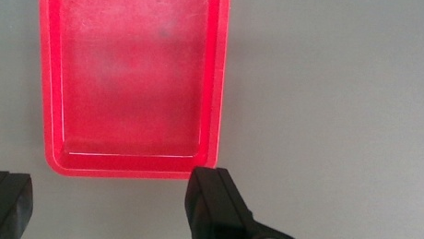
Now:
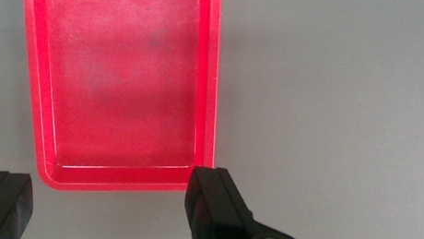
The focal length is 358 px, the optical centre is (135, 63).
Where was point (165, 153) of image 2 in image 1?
[170, 143]
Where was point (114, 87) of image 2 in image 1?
[123, 76]
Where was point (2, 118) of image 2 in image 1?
[12, 104]
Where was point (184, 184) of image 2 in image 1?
[188, 174]
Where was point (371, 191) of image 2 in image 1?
[369, 185]
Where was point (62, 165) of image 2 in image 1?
[69, 152]
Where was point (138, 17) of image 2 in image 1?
[149, 9]
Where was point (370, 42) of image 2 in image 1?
[372, 40]
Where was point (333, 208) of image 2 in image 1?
[331, 200]
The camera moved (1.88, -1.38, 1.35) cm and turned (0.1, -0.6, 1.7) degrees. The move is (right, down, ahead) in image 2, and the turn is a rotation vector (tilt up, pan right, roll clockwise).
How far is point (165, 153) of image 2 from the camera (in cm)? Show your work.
In image 1: (170, 143)
Lens distortion: small
Without the rotation = (170, 143) rotated by (-0.1, 0.6, -1.7) degrees = (176, 143)
Shift in x = 176 − 165 = 11 px
Pixels from centre = 176 − 135 = 41 px
Depth = (focal length × move right − pixels from centre × move ahead) / shift = (358 × 1.88 − 41 × 1.35) / 11 = (673.04 − 55.35) / 11 = 617.69 / 11 = 56.2 cm
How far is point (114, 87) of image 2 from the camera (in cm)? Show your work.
In image 1: (123, 76)
Lens distortion: small
Without the rotation = (123, 76) rotated by (-0.1, 0.6, -1.7) degrees = (127, 77)
Shift in x = 127 − 114 = 13 px
Pixels from centre = 127 − 135 = -8 px
Depth = (focal length × move right − pixels from centre × move ahead) / shift = (358 × 1.88 − (-8) × 1.35) / 13 = (673.04 − (-10.8)) / 13 = 683.84 / 13 = 52.6 cm
